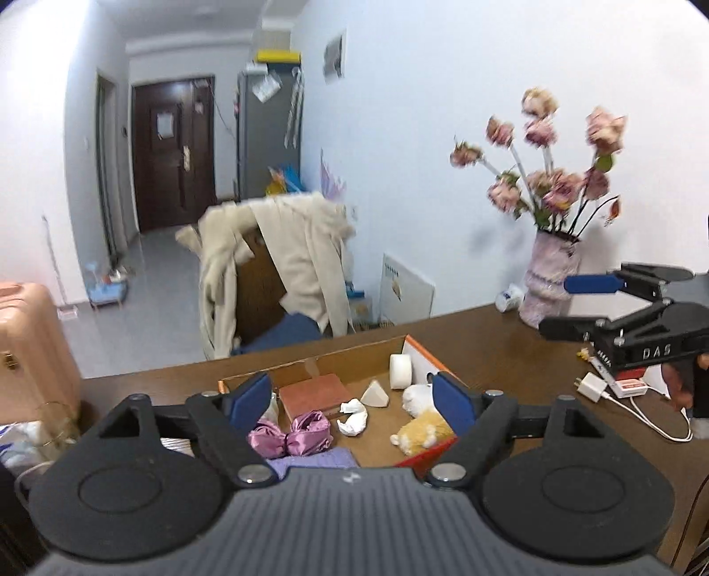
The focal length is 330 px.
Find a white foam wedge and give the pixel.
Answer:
[375, 395]

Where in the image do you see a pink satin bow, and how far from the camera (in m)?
(290, 437), 0.393 m

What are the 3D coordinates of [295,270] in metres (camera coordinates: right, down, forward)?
(-0.192, -0.085, 1.083)

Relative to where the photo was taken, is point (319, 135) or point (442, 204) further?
point (319, 135)

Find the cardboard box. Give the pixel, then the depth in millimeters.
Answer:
(355,355), 534 millimeters

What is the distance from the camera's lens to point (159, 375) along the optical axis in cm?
52.5

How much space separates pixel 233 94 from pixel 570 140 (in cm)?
426.3

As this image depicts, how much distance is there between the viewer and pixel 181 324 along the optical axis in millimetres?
2011

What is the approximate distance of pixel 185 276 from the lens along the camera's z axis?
2667 mm

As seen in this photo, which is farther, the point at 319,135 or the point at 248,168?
the point at 248,168

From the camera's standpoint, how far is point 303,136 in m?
2.565

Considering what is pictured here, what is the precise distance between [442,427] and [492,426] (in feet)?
1.173

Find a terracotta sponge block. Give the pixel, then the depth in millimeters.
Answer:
(317, 397), 475 millimeters

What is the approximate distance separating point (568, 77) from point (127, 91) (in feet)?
15.136

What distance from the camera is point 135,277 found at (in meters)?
2.627

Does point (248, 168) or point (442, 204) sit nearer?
point (442, 204)

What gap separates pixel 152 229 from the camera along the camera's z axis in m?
3.891

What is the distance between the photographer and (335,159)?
79.95 inches

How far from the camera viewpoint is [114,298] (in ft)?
6.874

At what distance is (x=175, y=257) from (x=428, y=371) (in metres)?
3.285

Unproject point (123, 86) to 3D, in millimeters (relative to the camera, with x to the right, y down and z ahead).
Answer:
(-2813, -2560, 2682)

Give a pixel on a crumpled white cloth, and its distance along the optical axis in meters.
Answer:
[355, 419], 0.453 meters

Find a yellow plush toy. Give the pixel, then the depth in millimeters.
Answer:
(423, 434), 392 millimeters
